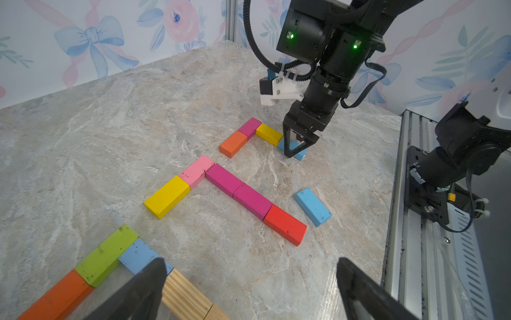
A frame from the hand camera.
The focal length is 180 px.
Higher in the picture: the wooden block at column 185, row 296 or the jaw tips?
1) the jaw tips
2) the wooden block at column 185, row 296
1) the jaw tips

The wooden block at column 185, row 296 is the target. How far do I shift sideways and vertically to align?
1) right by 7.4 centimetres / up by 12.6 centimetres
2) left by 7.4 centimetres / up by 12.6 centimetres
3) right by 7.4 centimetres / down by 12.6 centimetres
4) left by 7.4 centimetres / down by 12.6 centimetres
4) left by 7.4 centimetres / down by 12.6 centimetres

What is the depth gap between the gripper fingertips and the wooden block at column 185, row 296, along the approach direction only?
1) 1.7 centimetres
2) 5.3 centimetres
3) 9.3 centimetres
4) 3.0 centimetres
2) 5.3 centimetres

